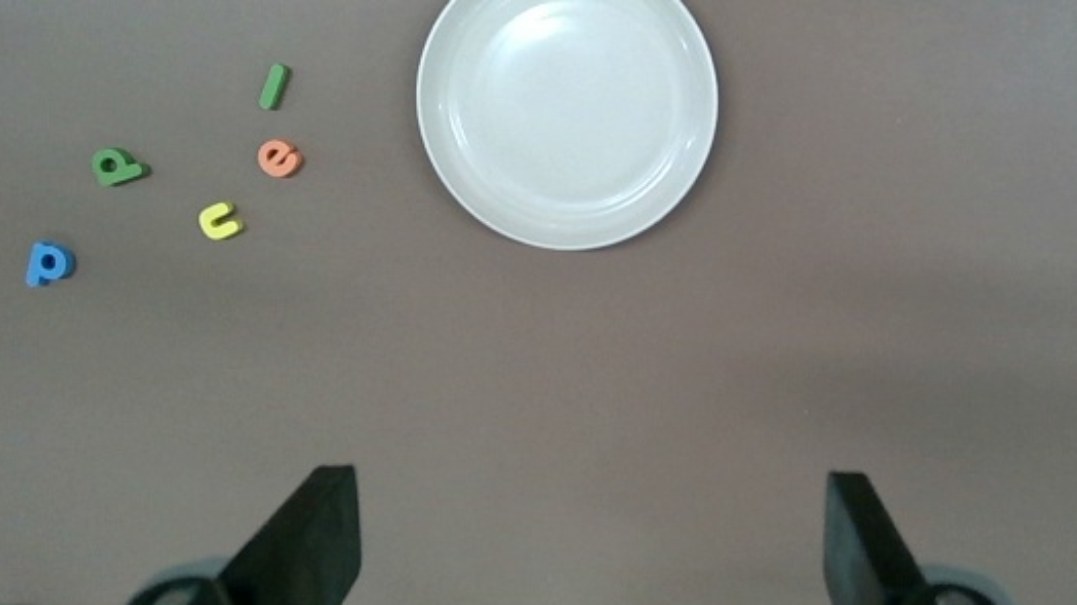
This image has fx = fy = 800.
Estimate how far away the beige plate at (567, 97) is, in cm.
52.9
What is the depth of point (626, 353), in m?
0.58
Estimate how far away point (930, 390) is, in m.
0.58
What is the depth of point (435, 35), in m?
0.52
